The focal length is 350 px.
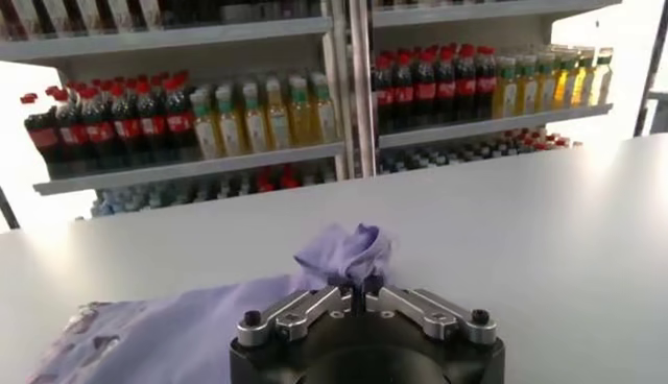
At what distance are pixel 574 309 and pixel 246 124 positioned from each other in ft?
3.08

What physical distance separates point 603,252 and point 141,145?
1.07 m

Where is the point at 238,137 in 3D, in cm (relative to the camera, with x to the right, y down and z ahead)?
(-28.4, -17.9, 102.4)

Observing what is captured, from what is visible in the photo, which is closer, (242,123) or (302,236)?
(302,236)

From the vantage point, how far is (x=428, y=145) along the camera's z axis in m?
1.39

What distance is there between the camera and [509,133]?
1393mm

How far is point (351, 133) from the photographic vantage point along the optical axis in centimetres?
103.6

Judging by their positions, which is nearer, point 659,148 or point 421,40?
point 659,148

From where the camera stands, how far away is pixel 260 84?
107.7 centimetres

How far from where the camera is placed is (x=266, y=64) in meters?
1.30

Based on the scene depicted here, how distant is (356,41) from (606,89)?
0.95m

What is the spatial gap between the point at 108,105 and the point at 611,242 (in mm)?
1132

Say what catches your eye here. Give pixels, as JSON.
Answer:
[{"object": "T-shirt", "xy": [344, 256]}]

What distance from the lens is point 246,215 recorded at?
47.8 cm

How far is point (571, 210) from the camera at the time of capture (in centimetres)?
41.2

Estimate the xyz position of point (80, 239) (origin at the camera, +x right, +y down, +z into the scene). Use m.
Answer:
(-0.334, 0.055, 0.450)

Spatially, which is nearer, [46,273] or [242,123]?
[46,273]

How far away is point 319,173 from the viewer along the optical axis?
4.216 ft
